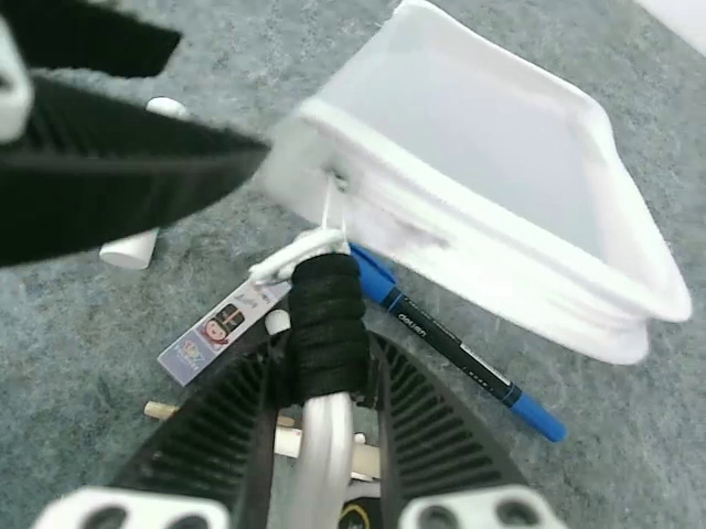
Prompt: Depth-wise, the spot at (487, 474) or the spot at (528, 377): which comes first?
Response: the spot at (487, 474)

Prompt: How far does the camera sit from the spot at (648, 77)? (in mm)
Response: 337 millimetres

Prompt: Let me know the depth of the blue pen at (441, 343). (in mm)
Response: 235 millimetres

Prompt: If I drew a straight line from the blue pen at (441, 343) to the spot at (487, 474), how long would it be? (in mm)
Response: 153 millimetres

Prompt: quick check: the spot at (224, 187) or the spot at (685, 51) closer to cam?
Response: the spot at (224, 187)

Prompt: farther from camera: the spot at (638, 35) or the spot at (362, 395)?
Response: the spot at (638, 35)

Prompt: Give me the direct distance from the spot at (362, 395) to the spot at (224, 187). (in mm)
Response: 57 millimetres

